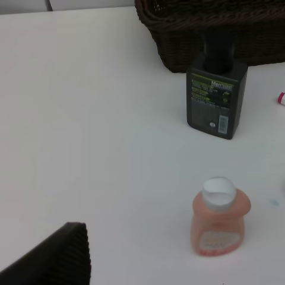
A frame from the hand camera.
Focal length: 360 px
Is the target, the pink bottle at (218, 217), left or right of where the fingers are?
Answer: right
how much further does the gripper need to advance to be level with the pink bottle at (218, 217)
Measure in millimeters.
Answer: 164
